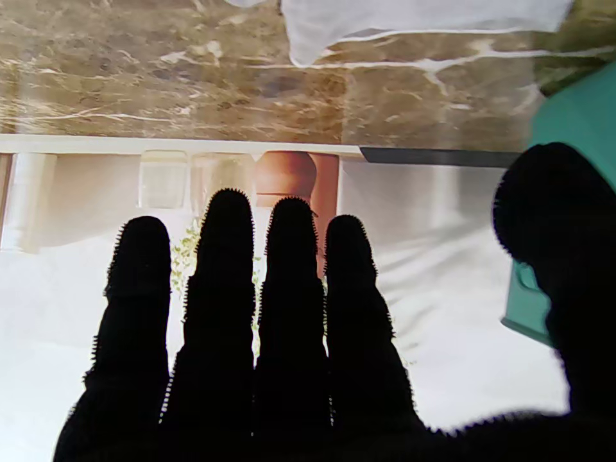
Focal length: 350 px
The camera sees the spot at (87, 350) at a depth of 47 centimetres.
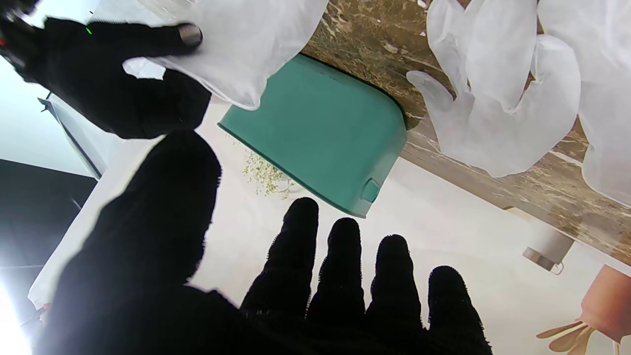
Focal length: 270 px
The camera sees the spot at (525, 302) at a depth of 47 centimetres.
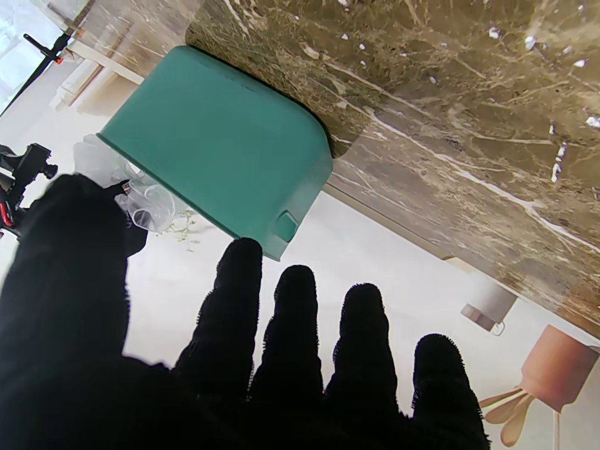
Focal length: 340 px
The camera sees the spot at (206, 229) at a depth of 70 centimetres.
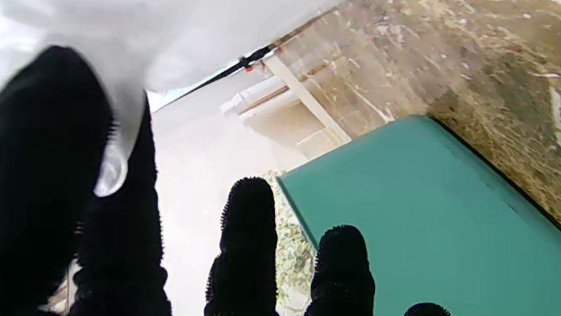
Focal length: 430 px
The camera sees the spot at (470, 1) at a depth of 27 centimetres.
